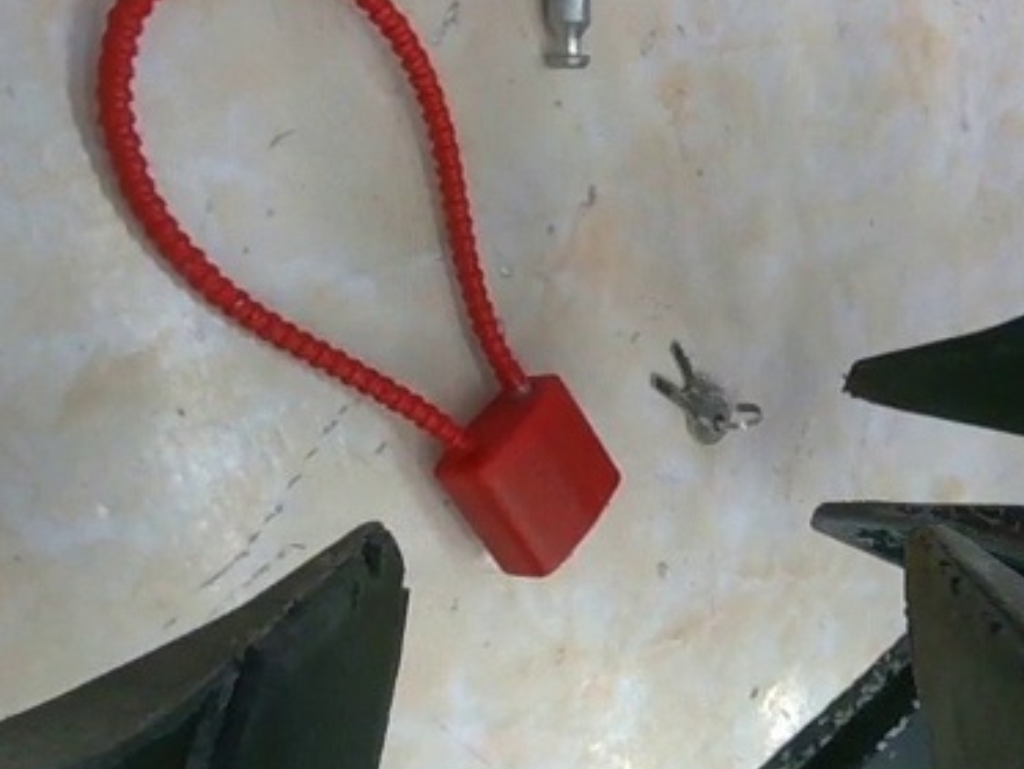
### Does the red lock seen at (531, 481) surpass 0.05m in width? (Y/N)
N

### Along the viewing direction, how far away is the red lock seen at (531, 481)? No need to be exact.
Around 0.22m

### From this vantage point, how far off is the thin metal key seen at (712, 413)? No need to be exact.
Around 0.30m

